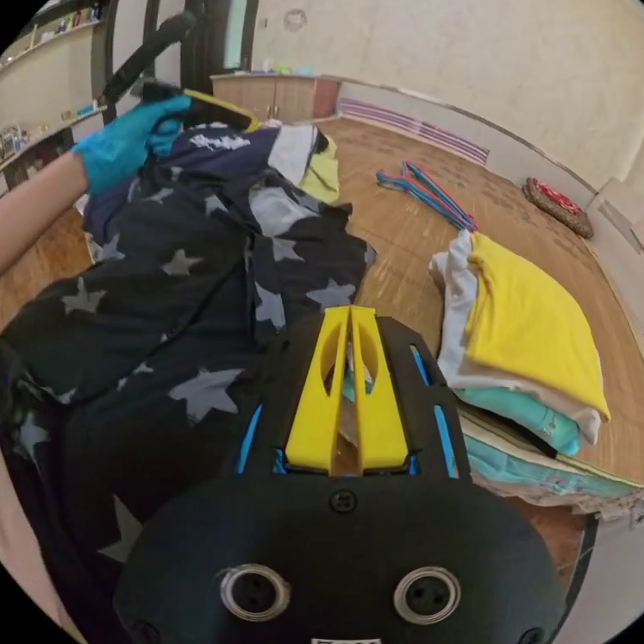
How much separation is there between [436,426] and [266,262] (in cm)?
31.3

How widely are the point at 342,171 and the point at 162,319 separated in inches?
27.25

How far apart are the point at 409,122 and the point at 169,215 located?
190.1 centimetres

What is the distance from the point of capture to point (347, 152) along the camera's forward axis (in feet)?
2.873

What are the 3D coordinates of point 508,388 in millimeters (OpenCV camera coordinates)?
(182, 68, 189)

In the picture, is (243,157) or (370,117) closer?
(243,157)

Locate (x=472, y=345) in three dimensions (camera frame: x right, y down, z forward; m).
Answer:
(0.141, 0.023, 0.200)

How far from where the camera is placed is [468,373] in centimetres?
21.4

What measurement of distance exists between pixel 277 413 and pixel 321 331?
40 mm

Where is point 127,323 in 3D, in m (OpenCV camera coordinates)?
(-0.270, 0.005, 0.274)

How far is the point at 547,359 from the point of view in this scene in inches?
7.01

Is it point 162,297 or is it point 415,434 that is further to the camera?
point 162,297

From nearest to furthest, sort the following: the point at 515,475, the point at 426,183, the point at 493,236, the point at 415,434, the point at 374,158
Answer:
1. the point at 415,434
2. the point at 515,475
3. the point at 493,236
4. the point at 426,183
5. the point at 374,158

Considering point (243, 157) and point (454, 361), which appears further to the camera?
point (243, 157)

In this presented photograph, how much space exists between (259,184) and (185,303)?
1.058ft

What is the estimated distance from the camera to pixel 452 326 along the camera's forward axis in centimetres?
25.7

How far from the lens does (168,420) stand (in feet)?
0.643

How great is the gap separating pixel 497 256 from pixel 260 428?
345 mm

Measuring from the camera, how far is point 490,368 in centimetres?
19.8

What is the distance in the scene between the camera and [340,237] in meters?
0.402

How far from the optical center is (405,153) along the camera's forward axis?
1.051 metres

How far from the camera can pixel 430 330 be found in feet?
1.144

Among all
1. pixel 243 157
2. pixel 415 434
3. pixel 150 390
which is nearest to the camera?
pixel 415 434
